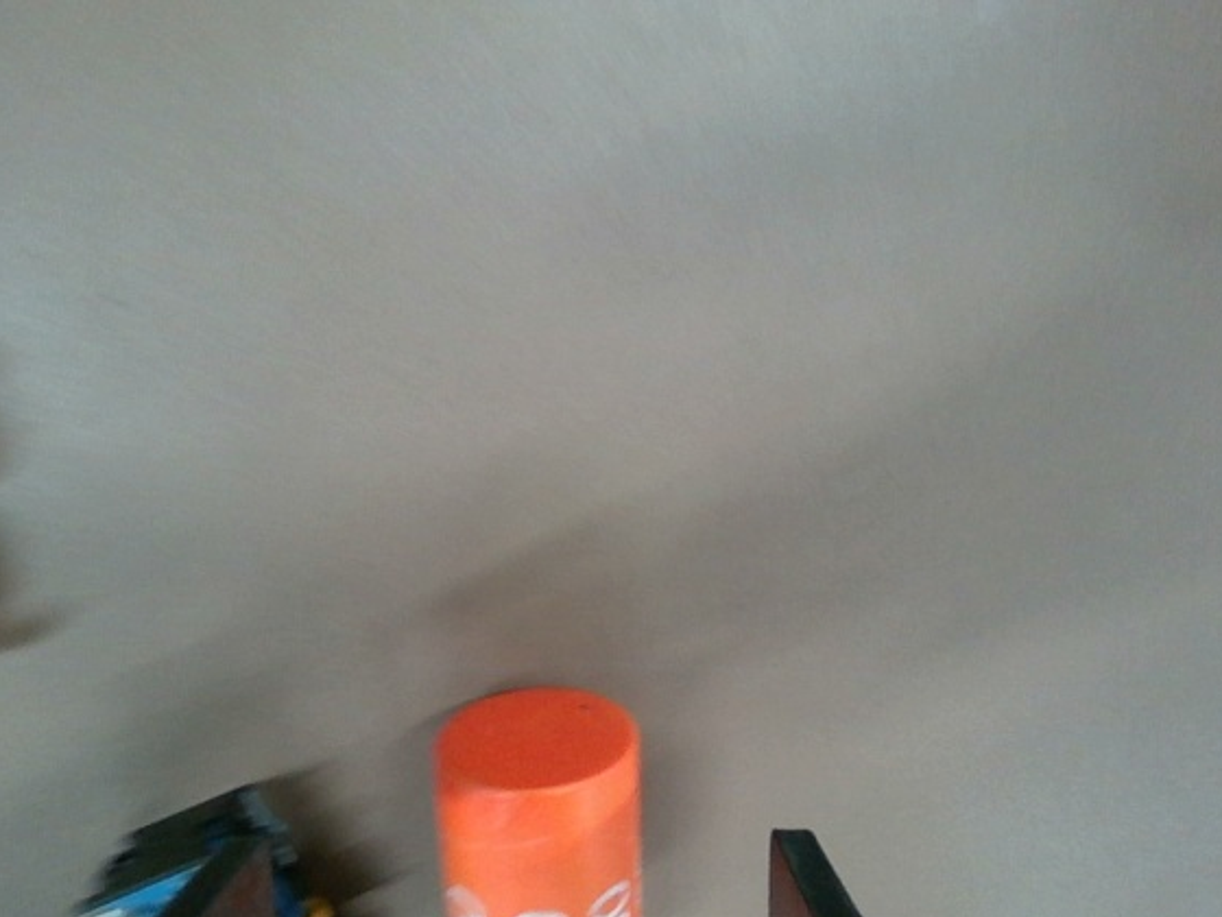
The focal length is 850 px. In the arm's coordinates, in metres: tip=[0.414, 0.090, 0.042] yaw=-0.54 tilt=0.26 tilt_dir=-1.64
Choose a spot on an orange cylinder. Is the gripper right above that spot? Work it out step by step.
Orange cylinder: pixel (540, 896)
Going straight down, the gripper lands at: (520, 804)
Error right in the image ≈ 0.004 m
Error up in the image ≈ -0.022 m
Image right, in the arm's axes = (cos(yaw), sin(yaw)) = (cos(-0.54), sin(-0.54)) = (0.858, -0.514)
Image up, in the arm's axes = (-sin(yaw), cos(yaw)) = (0.514, 0.858)
Move = error right · image right + error up · image up = 0.004 · (0.858, -0.514) + (-0.022) · (0.514, 0.858) = (-0.008, -0.021) m
Target = tip + move = (0.414, 0.090) + (-0.008, -0.021) = (0.406, 0.069) m
Distance to move = √((-0.008)² + (-0.021)²) = 0.022 m
Lined up (within 0.02 m)? 0.022 ≥ 0.02, so no
